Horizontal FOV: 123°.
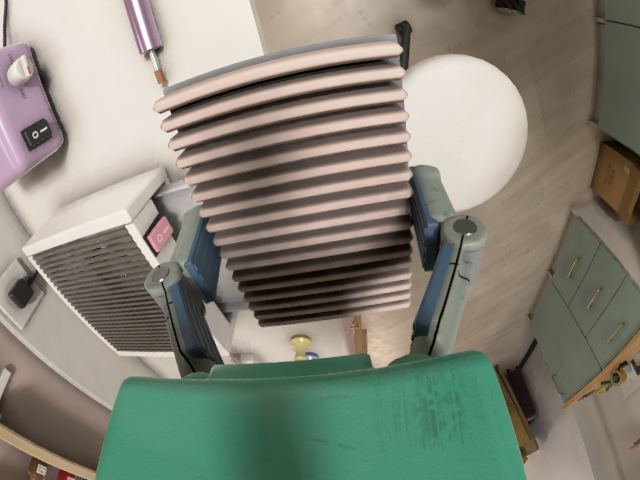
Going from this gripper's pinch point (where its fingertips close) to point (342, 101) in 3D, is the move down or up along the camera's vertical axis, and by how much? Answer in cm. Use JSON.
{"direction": "up", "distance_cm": 3.2}

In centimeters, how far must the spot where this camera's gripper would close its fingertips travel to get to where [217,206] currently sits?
3.9

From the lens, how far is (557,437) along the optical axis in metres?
1.573

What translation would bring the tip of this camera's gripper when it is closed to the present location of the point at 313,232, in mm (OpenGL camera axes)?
(2, -8, 5)

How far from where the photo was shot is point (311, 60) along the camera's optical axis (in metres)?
0.077

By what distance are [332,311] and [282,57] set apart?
4.77 inches

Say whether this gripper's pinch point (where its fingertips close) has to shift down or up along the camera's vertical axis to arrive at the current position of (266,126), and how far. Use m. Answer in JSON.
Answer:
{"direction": "up", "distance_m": 0.029}

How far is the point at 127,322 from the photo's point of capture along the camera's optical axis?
1.062 feet

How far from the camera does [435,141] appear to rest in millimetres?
486

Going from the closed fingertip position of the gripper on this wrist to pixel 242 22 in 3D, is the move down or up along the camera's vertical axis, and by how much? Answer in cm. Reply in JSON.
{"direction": "up", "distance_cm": 18.2}

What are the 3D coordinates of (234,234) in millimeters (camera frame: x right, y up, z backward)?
(-35, 2, -119)

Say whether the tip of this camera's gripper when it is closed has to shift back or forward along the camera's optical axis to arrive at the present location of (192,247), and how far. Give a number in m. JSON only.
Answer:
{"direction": "back", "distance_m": 0.022}

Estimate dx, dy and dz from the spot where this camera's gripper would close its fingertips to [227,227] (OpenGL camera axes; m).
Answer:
(-0.032, -0.006, 0.012)

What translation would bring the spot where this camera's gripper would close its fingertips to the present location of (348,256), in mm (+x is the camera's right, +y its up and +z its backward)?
(17, -18, -2)

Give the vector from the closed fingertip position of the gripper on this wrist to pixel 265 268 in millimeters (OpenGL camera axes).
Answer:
(-20, -24, -6)

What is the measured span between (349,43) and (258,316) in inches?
5.25

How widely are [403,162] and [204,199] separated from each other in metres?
0.074

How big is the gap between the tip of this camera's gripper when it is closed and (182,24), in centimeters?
23.7

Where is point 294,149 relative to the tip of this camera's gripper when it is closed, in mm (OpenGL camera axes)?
(-4, 19, 30)

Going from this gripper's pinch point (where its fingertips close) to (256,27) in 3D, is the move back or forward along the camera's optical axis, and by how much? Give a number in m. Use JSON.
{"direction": "forward", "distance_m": 0.087}
